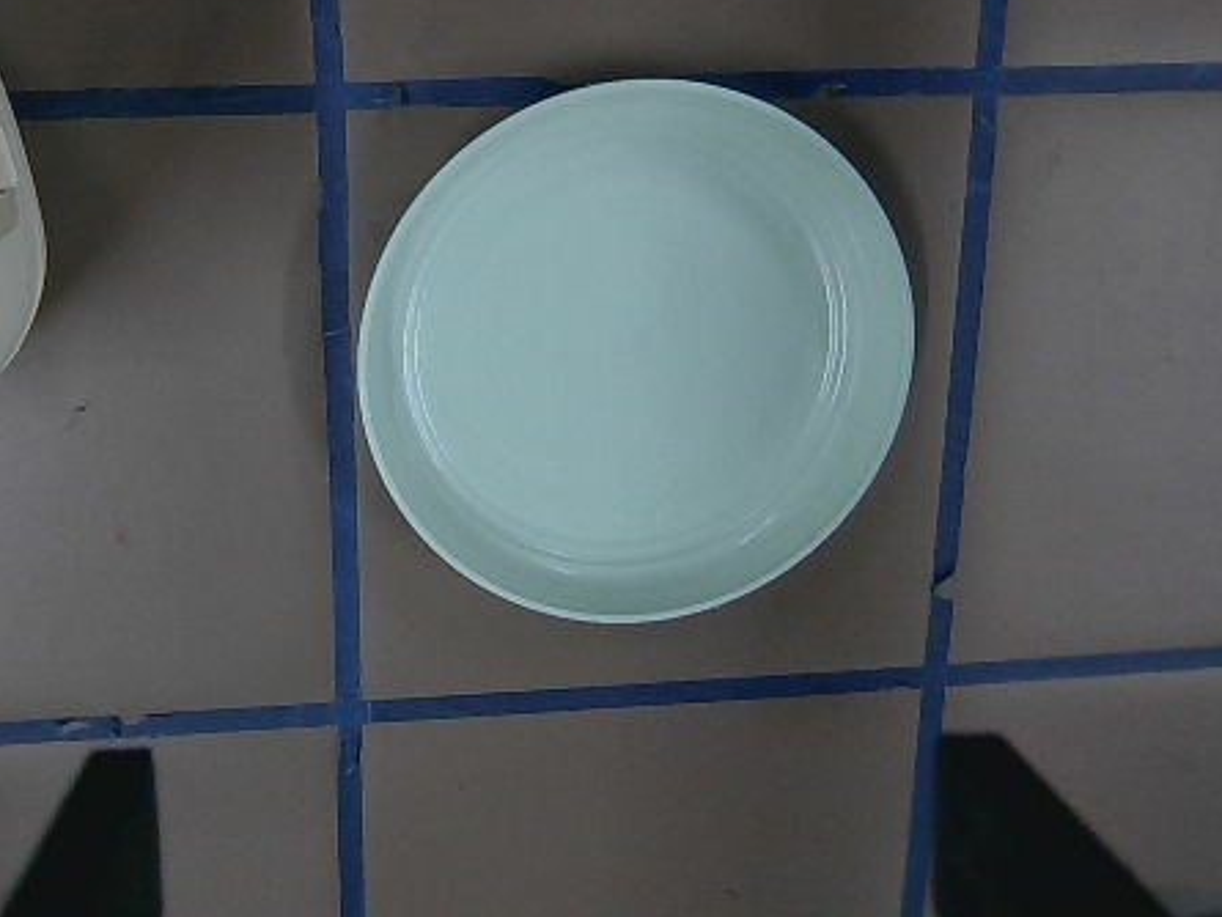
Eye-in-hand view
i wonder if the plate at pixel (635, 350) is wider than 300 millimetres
no
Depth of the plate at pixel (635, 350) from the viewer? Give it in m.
approximately 0.469 metres
